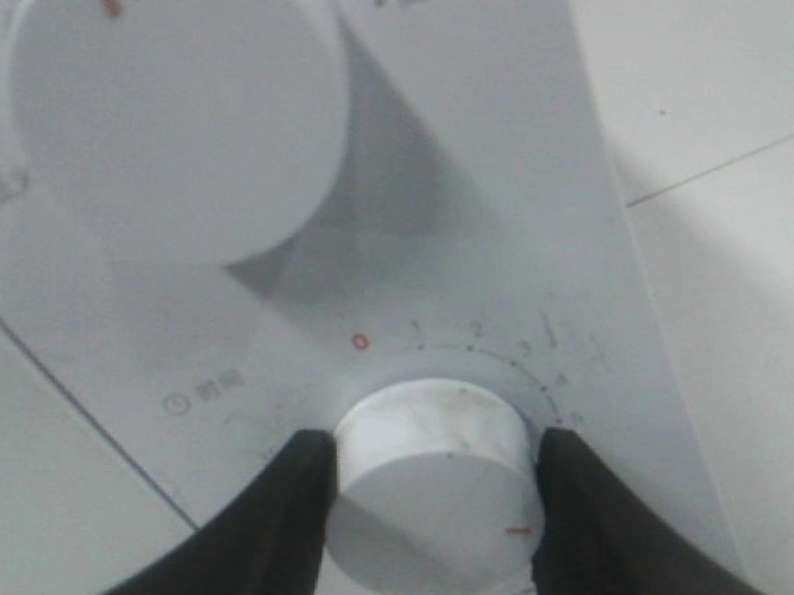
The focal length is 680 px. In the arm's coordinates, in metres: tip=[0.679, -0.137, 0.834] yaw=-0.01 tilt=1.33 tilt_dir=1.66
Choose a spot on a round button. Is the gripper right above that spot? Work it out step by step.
Round button: at (181, 123)
Spot straight below the gripper: (431, 480)
Error right in the image ≈ 0.001 m
Error up in the image ≈ -0.007 m (measured parallel to the ground, though from here the point appears above the landing spot)
Image right, in the arm's axes = (cos(yaw), sin(yaw)) = (cos(-0.01), sin(-0.01)) = (1.000, -0.010)
Image up, in the arm's axes = (-sin(yaw), cos(yaw)) = (0.010, 1.000)
Move = error right · image right + error up · image up = 0.001 · (1.000, -0.010) + (-0.007) · (0.010, 1.000) = (0.001, -0.007) m
New position = tip + move = (0.679, -0.137) + (0.001, -0.007) = (0.680, -0.144) m
Distance to move = √(0.001² + (-0.007)²) = 0.007 m
Lined up (within 0.02 m)? 0.007 < 0.02, so yes
